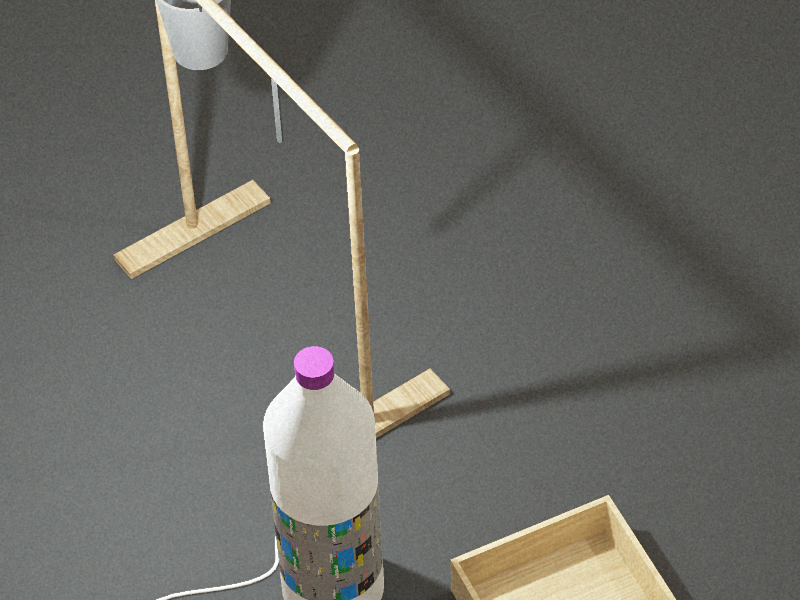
Which one is closer up, the bottle at 324,485 or the spot at pixel 687,218? bottle at 324,485
Which is nearer to us in this shot, the spot at pixel 536,589 or the spot at pixel 74,2? spot at pixel 536,589
What's the distance from my viewpoint to the spot at pixel 479,491? In m, please. Leave out the unit. 2.19
What distance is the spot at pixel 580,538 from the camera at? In m, please. Leave out the unit. 2.15
